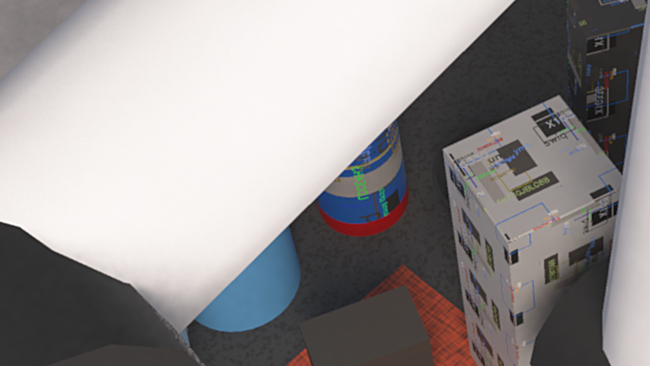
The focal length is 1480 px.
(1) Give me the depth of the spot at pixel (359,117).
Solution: It's roughly 0.341 m from the lens.
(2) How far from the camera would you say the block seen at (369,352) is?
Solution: That's 0.890 m.
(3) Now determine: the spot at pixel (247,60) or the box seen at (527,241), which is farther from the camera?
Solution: The more distant is the box seen at (527,241).
